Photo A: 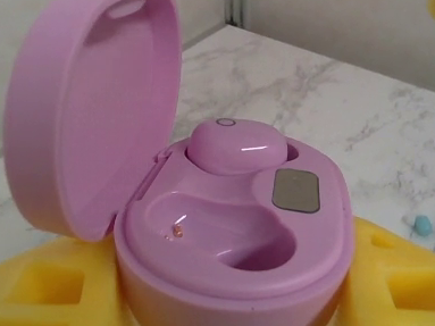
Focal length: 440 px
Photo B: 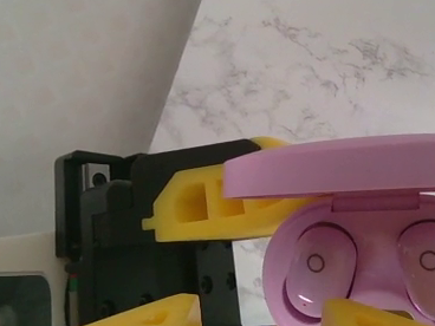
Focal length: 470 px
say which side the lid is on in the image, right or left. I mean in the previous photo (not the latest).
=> left
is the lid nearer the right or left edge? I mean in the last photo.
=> right
